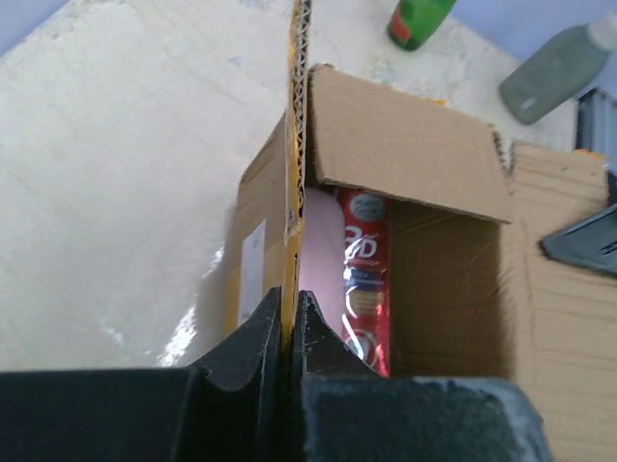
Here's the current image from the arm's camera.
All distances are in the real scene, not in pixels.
The estimated distance from the spot at pixel (19, 357) to the spot at pixel (232, 22) is 16.2 in.
The distance from the camera to the spot at pixel (70, 63) is 14.8 in.
From where the picture was taken, the spot at pixel (75, 351) is about 11.7 in away.
The camera is separated from the spot at pixel (19, 357) by 11.1 in.
